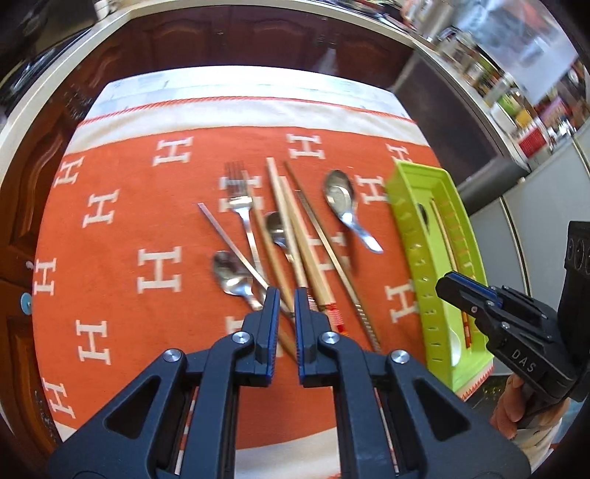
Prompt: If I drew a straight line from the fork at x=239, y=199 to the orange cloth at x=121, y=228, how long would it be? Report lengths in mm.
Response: 137 millimetres

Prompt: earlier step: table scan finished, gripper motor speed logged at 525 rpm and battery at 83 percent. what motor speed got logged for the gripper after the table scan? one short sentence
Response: the gripper motor speed was logged at 525 rpm.

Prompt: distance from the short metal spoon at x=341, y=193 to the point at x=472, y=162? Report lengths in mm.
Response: 610 millimetres

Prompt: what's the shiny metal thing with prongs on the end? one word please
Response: fork

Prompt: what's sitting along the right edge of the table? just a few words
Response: a green plastic basket

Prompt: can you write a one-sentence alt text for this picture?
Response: black grippers reach over spoons, a fork and some sticks on an orange and white tablecloth, with a green basket at the right.

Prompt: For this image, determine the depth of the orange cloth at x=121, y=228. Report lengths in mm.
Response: 196 millimetres

